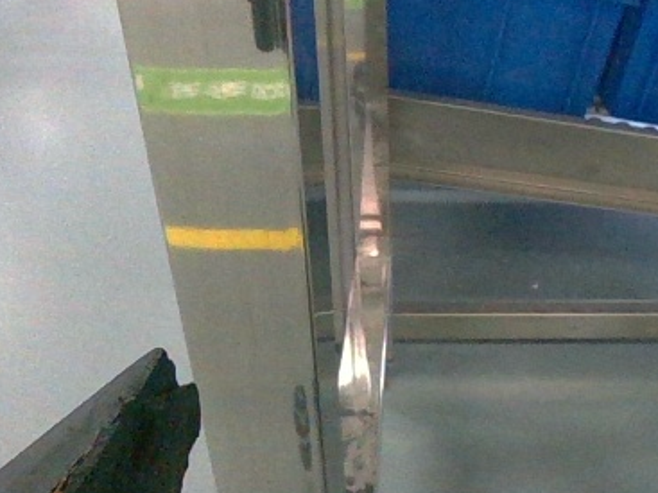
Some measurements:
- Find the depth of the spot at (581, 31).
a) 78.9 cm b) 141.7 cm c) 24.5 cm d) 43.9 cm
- a
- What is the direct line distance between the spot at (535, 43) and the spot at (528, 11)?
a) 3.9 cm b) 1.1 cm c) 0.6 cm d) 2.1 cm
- a
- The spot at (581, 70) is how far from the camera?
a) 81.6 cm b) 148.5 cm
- a
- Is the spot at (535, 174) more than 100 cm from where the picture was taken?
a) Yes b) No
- b
